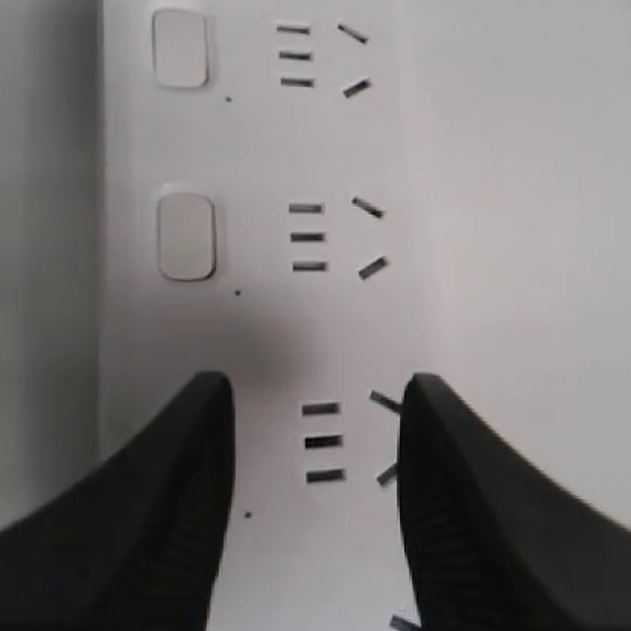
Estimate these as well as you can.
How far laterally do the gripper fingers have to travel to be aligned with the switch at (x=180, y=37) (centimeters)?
Left 2.8 centimeters
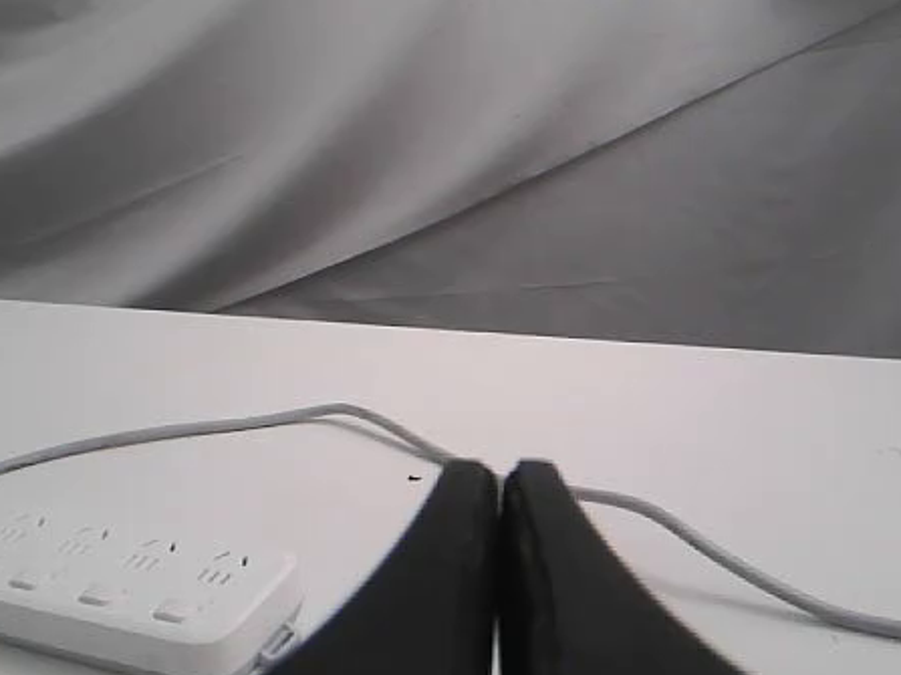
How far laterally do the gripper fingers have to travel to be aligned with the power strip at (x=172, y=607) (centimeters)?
Left 13.5 centimeters
